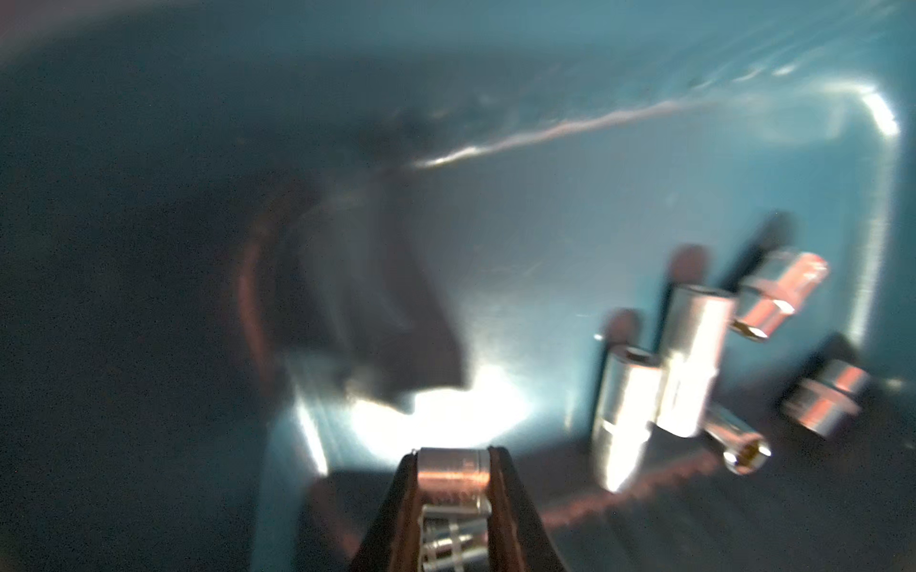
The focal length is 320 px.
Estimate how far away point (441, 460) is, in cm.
8.4
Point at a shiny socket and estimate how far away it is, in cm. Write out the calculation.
Location: (701, 308)
Edges: (669, 431), (706, 287)
Span in pixels = sqrt((706 - 669)^2 + (431 - 287)^2) = 149 px
Physical span ≈ 4.8 cm
Distance = focal length * physical span / span in pixels = 320 * 4.8 / 149 = 10.3 cm
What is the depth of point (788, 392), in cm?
13.6
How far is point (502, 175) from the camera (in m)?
0.093
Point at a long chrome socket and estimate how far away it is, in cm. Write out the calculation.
Location: (628, 396)
Edges: (611, 491), (637, 348)
Span in pixels = sqrt((637 - 611)^2 + (491 - 348)^2) = 145 px
Physical span ≈ 5.0 cm
Distance = focal length * physical span / span in pixels = 320 * 5.0 / 145 = 11.0 cm
